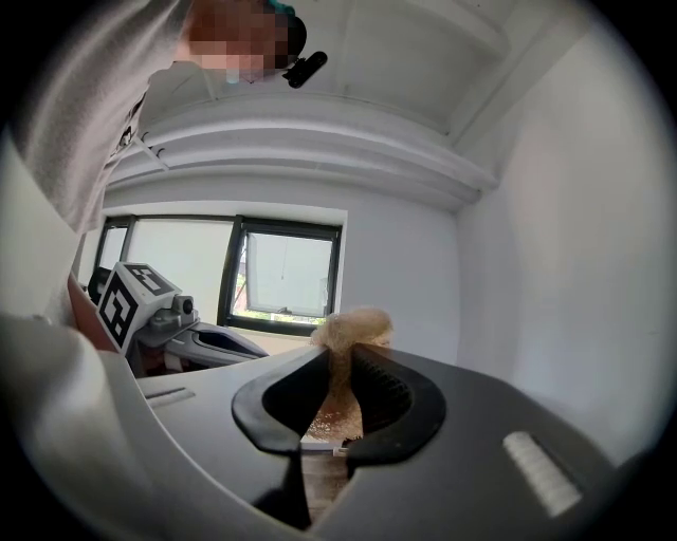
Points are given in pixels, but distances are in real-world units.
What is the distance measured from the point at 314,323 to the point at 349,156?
1.257 metres

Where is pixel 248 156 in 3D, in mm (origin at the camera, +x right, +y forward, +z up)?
(-611, 859, 746)

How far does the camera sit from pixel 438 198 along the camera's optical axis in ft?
3.880

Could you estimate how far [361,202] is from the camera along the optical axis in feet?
3.829

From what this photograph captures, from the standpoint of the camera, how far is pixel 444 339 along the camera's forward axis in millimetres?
1104

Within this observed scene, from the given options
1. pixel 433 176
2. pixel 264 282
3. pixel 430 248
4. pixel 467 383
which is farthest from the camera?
pixel 264 282

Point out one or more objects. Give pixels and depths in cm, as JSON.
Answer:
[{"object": "scrubber", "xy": [354, 328], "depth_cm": 10.8}]

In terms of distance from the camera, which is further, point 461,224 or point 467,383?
point 461,224

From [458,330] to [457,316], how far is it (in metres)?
0.122

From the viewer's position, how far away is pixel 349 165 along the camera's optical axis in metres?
0.950

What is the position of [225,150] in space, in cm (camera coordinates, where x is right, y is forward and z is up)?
(-73.8, 77.1, 76.7)

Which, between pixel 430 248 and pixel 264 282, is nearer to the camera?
pixel 430 248

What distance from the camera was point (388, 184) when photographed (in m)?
1.114

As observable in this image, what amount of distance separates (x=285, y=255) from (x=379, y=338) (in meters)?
1.449

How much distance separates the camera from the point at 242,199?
102.5 cm

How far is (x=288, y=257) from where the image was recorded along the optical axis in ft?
4.741

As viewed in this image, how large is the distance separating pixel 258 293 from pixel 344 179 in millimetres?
1227

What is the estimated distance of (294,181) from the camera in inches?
43.69
